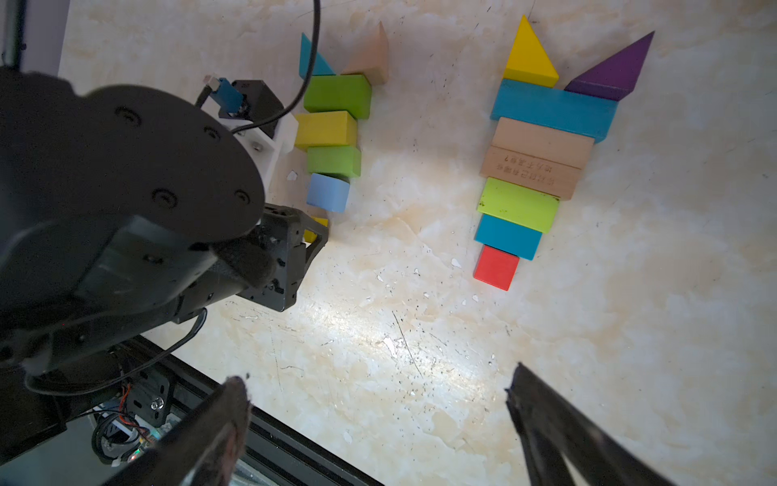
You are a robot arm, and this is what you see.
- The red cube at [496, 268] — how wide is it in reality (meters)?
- 0.032 m
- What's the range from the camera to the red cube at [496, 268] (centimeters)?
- 24.1 cm
